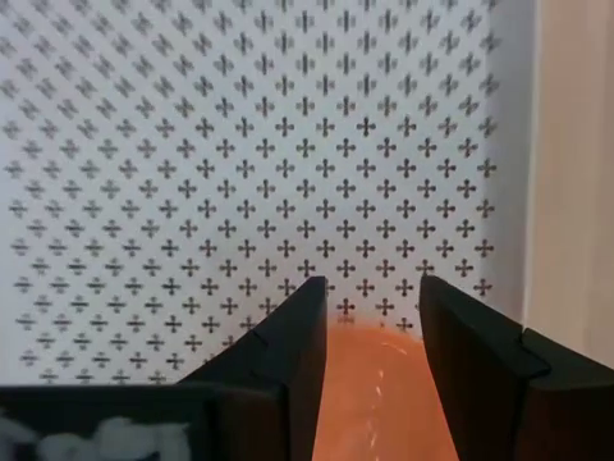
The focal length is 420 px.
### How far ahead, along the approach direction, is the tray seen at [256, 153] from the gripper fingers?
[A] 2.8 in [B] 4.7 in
A

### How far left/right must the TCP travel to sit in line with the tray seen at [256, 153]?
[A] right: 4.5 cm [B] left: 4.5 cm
B

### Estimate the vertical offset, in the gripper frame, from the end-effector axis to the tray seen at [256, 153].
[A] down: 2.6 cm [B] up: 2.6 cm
B

